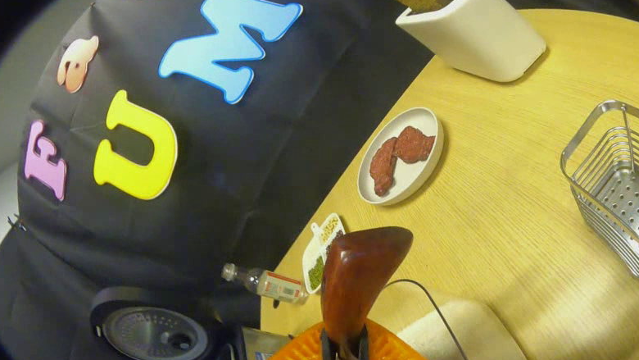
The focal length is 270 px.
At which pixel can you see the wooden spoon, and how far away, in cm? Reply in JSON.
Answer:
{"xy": [357, 280], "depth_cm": 8.7}

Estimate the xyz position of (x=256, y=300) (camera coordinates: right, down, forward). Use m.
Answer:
(-0.257, 0.513, 0.904)

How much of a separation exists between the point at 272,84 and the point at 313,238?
0.475 metres

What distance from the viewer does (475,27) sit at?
22.1cm

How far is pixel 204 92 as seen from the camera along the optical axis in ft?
2.205

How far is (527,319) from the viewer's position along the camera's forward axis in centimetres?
14.6

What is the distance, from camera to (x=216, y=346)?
0.346 m

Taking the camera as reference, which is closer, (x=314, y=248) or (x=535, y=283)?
(x=535, y=283)

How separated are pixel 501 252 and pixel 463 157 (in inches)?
6.73

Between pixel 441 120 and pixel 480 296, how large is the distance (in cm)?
34.0

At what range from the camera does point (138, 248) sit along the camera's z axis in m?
0.781

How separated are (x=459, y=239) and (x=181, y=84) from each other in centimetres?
80.0

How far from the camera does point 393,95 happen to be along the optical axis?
715mm

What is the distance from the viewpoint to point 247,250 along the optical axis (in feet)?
2.735

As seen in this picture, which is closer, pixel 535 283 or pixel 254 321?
pixel 535 283

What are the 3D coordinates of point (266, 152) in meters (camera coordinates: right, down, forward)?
(-0.151, -0.089, 0.744)

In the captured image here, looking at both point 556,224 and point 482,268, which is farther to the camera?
point 482,268

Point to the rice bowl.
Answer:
(476,345)

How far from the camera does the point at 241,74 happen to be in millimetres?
666
